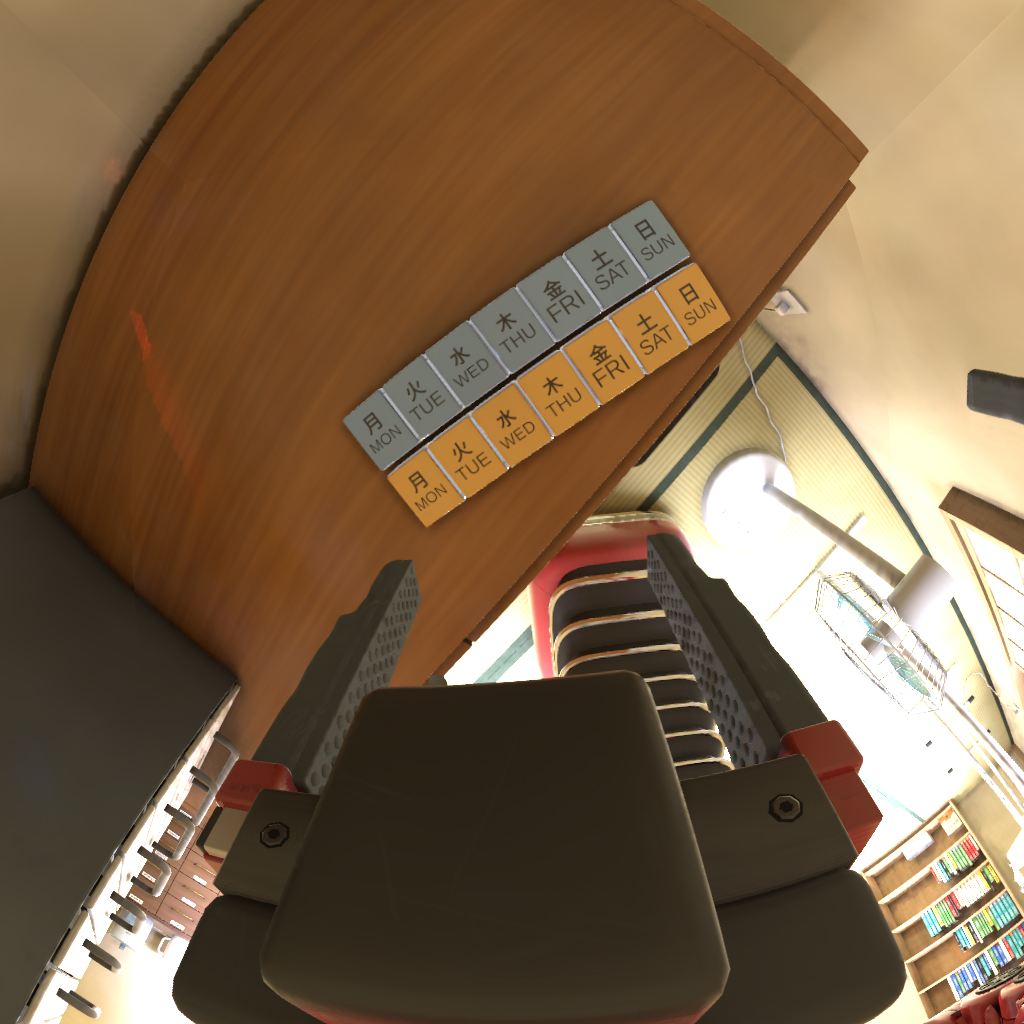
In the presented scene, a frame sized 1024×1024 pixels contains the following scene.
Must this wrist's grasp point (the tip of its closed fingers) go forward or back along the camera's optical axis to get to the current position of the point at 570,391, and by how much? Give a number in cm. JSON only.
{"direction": "forward", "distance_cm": 9.7}

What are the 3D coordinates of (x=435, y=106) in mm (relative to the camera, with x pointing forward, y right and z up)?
(228, -48, 256)

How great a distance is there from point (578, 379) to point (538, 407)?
2.8 centimetres

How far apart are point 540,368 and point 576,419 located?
0.04 metres

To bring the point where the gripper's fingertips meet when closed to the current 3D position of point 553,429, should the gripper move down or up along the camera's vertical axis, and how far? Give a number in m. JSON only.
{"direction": "up", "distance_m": 0.067}

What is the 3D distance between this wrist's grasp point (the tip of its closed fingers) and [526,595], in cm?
131.3

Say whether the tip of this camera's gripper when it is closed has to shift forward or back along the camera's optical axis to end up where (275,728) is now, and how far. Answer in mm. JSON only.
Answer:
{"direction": "back", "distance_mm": 82}

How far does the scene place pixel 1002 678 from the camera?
4.638 feet

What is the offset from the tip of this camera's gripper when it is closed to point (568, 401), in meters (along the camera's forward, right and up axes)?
(0.098, 0.025, 0.082)

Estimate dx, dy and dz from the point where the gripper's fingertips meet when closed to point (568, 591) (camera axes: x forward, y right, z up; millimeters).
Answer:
(973, 128, -170)

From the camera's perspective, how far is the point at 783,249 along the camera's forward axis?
0.821ft

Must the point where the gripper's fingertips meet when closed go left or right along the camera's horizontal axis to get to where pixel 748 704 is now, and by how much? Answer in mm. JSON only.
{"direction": "right", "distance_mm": 38}

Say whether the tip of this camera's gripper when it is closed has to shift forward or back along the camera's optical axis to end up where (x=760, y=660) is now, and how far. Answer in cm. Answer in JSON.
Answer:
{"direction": "back", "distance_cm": 7.9}

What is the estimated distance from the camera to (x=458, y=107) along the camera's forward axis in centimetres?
22.8

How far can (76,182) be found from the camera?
19.6cm

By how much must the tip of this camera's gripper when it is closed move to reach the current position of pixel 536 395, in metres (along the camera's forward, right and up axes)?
(0.098, 0.007, 0.085)

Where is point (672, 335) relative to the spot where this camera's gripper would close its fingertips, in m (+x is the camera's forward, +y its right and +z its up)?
(0.084, 0.084, 0.119)

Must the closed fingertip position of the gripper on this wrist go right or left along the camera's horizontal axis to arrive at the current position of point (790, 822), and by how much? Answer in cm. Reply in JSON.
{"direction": "right", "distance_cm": 2.7}

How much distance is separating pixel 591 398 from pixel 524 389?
0.125 ft

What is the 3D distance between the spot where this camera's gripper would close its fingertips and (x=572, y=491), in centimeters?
14.9
